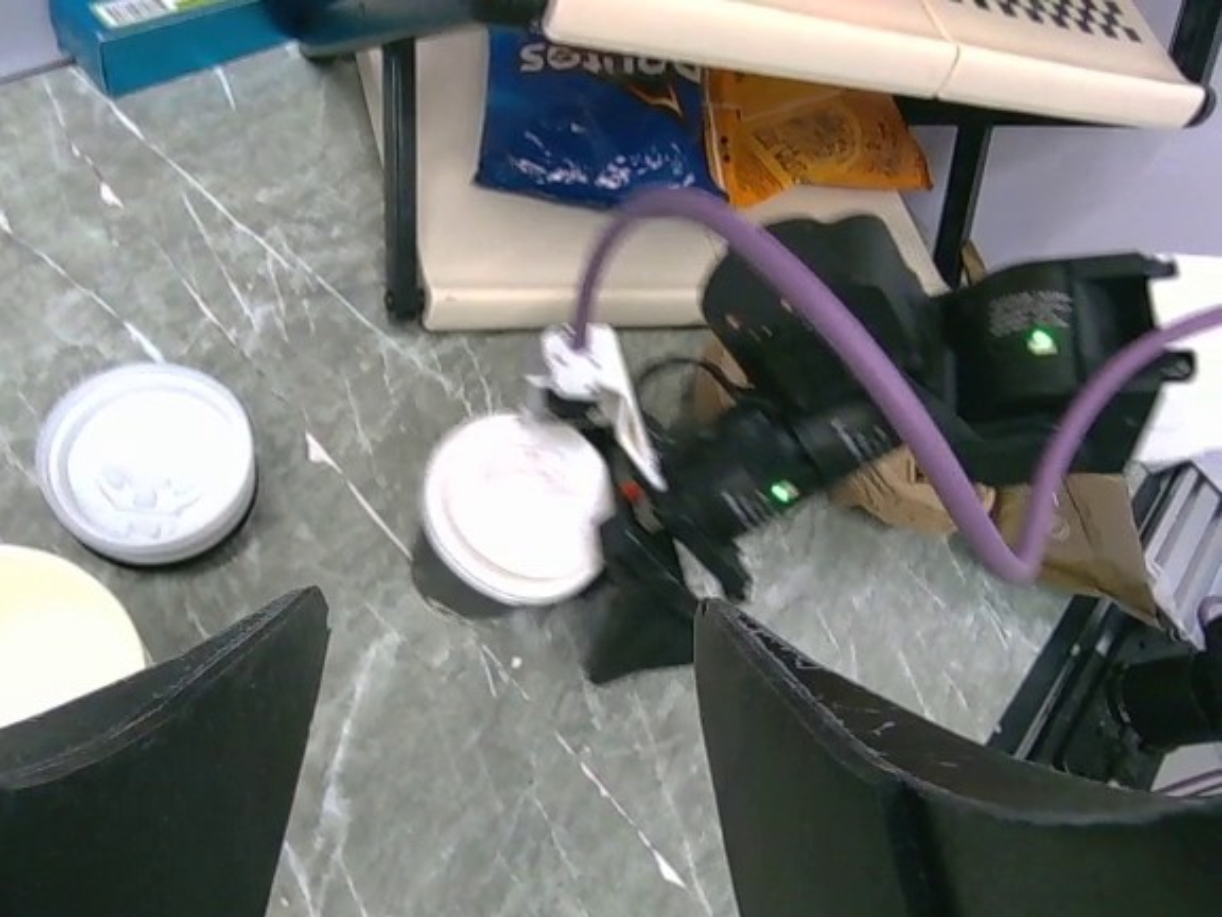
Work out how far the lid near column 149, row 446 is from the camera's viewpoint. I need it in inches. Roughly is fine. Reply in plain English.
From where the picture was taken, the lid near column 149, row 446 is about 15 in away.
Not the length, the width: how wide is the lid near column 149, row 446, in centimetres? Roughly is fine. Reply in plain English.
The breadth of the lid near column 149, row 446 is about 9 cm.
